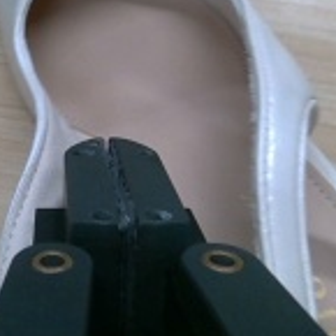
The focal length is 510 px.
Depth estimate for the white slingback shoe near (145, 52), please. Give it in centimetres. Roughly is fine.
19 centimetres

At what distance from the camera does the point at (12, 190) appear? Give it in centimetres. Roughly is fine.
17 centimetres

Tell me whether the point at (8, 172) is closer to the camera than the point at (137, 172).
no

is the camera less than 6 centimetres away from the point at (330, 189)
no

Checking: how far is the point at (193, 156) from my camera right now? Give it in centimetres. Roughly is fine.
18 centimetres

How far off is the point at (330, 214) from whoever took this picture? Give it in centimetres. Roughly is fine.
14 centimetres

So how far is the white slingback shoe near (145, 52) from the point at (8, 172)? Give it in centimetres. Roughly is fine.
7 centimetres

